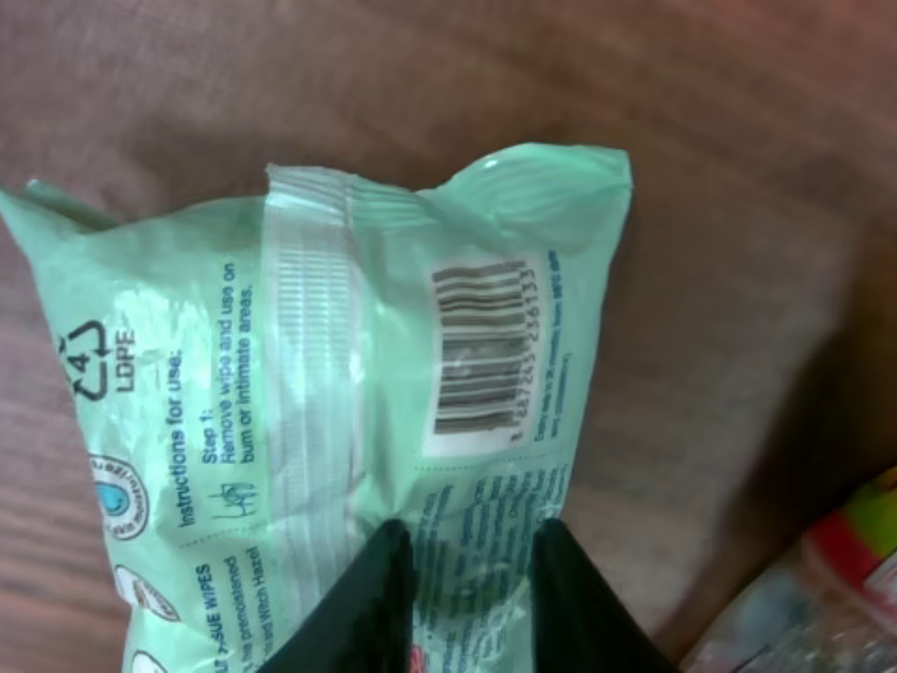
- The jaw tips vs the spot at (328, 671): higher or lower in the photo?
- Higher
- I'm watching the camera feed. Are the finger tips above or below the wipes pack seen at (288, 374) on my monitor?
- Below
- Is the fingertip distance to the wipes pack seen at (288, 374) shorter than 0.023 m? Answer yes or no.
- No
